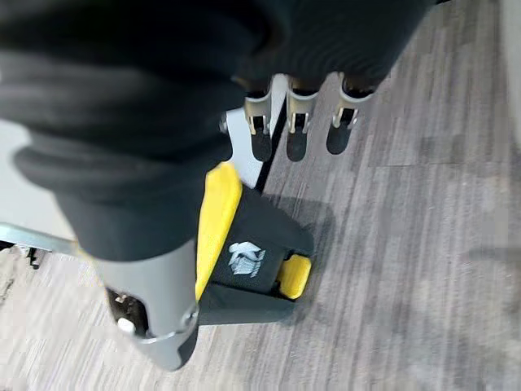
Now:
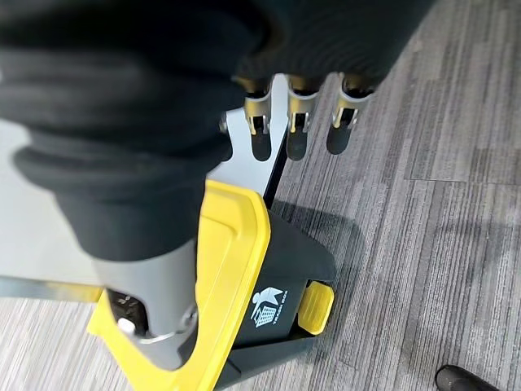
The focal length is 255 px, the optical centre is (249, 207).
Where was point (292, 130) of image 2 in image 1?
on the gripper
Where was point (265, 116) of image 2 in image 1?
on the gripper
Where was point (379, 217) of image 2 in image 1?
[348, 199]
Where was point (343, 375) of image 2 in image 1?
[318, 332]
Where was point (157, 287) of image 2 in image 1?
on the gripper
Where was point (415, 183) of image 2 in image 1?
[376, 169]
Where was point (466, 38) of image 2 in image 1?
[416, 50]
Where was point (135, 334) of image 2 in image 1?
on the gripper
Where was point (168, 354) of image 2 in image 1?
on the gripper
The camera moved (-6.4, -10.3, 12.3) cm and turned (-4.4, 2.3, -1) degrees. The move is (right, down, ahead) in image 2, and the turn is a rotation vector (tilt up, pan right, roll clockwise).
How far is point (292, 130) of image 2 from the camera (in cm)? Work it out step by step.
In image 1: it moves with the camera, so can't triangulate
Depth ≈ 16.0 cm
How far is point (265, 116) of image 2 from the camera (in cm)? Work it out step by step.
In image 1: it moves with the camera, so can't triangulate
Depth ≈ 14.9 cm
